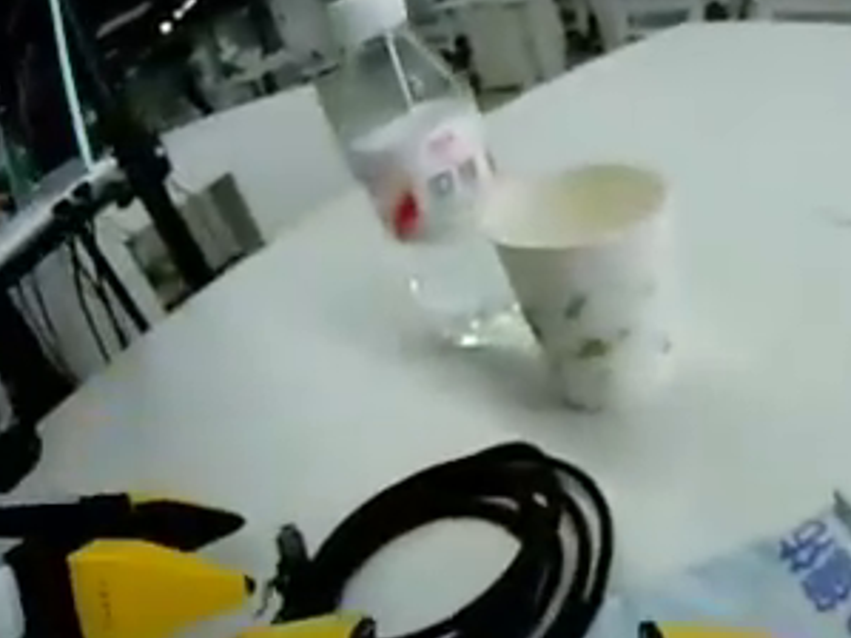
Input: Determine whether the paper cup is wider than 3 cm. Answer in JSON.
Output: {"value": true}
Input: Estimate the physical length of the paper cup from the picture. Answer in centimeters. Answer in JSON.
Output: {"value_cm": 9.6}
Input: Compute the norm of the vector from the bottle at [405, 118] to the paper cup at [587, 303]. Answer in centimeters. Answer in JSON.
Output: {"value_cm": 11.1}
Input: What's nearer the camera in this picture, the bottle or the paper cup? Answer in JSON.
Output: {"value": "paper cup"}
